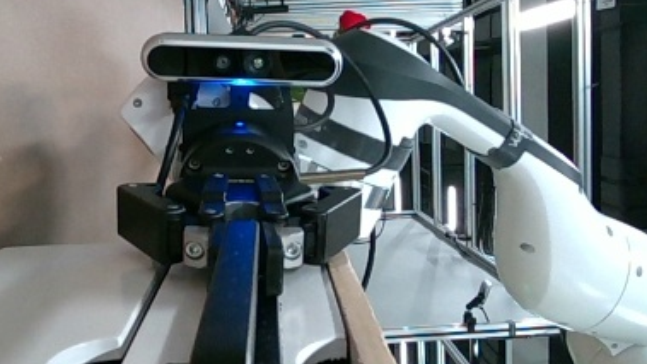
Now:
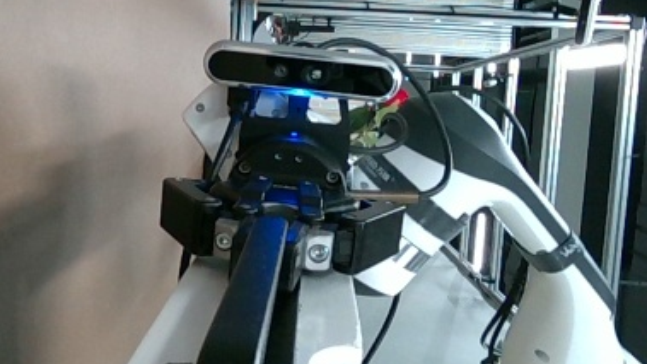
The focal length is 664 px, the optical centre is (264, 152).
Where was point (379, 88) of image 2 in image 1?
moved
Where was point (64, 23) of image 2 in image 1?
out of view
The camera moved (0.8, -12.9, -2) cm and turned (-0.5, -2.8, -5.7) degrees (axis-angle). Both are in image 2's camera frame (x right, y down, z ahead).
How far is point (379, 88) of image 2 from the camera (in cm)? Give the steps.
Match in image 1: it moved, so can't triangulate
Estimated depth ≈ 34.9 cm
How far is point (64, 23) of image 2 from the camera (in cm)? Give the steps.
Match in image 1: out of view, so can't triangulate
Estimated depth ≈ 46.7 cm
